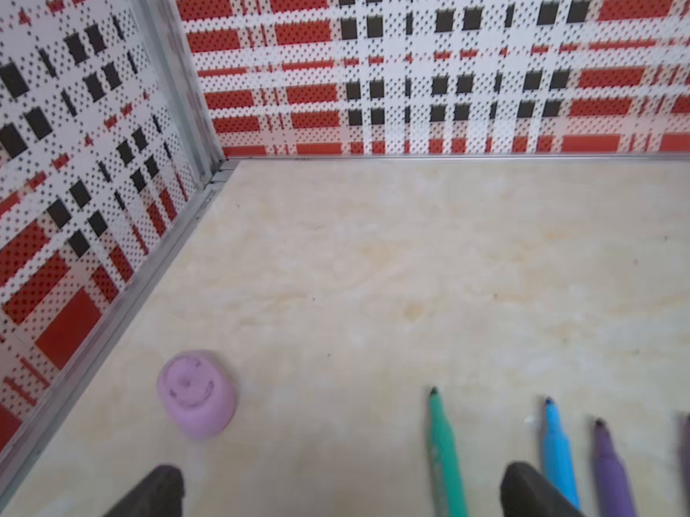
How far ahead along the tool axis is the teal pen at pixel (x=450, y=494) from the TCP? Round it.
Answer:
8 cm.
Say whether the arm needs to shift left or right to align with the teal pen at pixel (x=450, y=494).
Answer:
I'm going with right.
